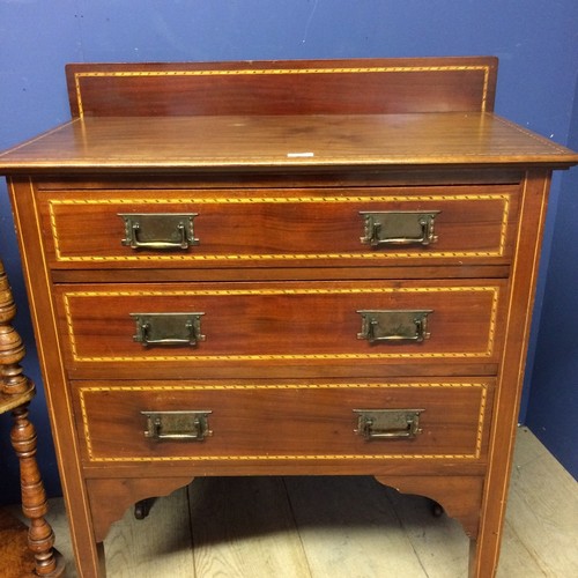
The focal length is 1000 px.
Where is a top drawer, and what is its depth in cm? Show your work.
Location: (279, 227)
Edge pixels: (43, 227), (514, 220)
Apparent size = sqrt((514 - 43)**2 + (227 - 220)**2) = 471 px
Actual size ~ 79.2 cm
Depth = focal length * actual size / apparent size = 1000 * 79.2 / 471 = 168.2 cm
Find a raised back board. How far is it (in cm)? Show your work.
Location: (284, 88)
Edge pixels: (69, 88), (493, 84)
Apparent size = sqrt((493 - 69)**2 + (88 - 84)**2) = 424 px
Actual size ~ 85.6 cm
Depth = focal length * actual size / apparent size = 1000 * 85.6 / 424 = 201.9 cm
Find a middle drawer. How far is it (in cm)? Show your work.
Location: (278, 325)
Edge pixels: (63, 325), (499, 321)
Apparent size = sqrt((499 - 63)**2 + (325 - 321)**2) = 436 px
Actual size ~ 76.2 cm
Depth = focal length * actual size / apparent size = 1000 * 76.2 / 436 = 174.8 cm
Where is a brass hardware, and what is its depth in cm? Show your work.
Location: (158, 230)
Edge pixels: (125, 230), (193, 232)
Apparent size = sqrt((193 - 125)**2 + (232 - 230)**2) = 68 px
Actual size ~ 11.4 cm
Depth = focal length * actual size / apparent size = 1000 * 11.4 / 68 = 167.6 cm
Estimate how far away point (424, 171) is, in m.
1.649
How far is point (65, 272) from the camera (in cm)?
171.5
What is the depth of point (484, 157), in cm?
162.2
